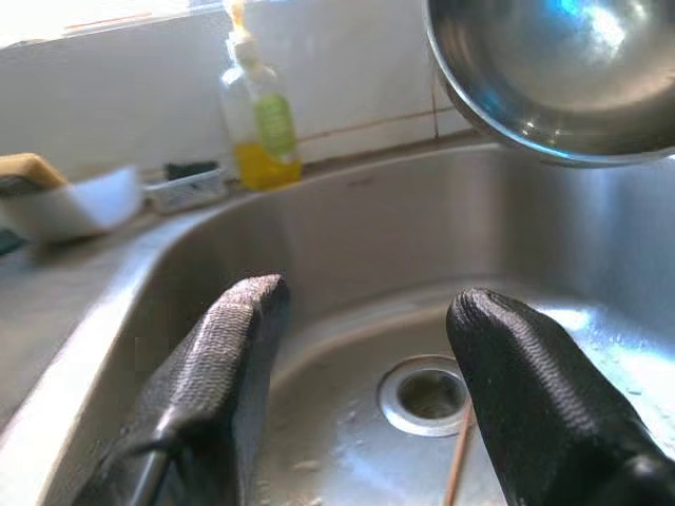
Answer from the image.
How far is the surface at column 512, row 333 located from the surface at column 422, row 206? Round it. About 0.45 metres apart.
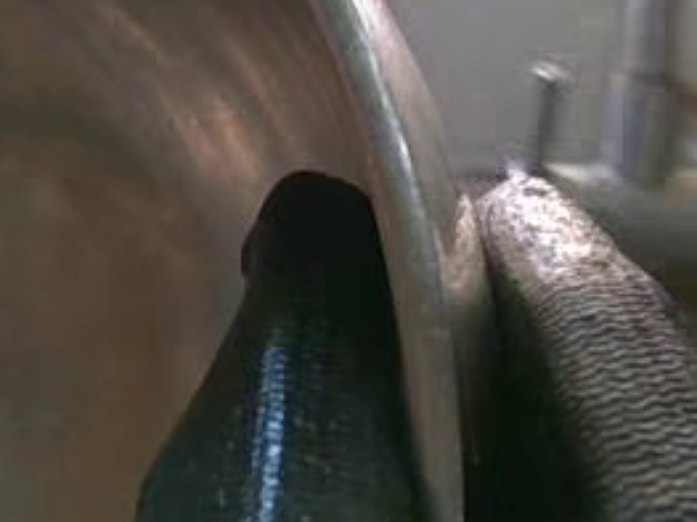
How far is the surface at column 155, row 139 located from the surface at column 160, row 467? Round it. About 0.06 metres apart.
